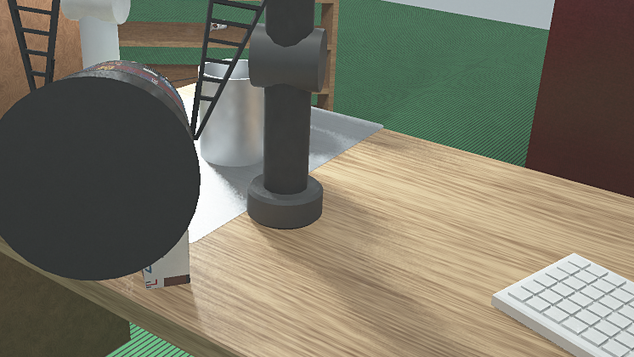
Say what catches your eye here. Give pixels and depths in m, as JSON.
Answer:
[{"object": "mug", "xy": [232, 118], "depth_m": 0.869}, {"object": "bottle", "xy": [93, 172], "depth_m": 0.203}]

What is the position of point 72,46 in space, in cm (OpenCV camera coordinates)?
(-44.9, -24.3, 130.3)

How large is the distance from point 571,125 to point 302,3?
192.8 cm

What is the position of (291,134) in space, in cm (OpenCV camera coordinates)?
(-2.7, -4.5, 72.3)

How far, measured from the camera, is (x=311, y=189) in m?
0.767

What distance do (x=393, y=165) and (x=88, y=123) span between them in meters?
0.743

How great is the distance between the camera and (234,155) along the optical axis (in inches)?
35.03

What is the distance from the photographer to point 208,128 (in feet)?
2.905

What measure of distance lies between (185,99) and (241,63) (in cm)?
22.7

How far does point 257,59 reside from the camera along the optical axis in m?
0.687

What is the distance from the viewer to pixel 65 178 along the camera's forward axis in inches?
7.96

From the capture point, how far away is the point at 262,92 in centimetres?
87.4

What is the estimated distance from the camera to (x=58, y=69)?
4.239ft

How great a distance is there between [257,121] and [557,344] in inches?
17.97

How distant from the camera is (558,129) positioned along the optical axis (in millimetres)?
2410
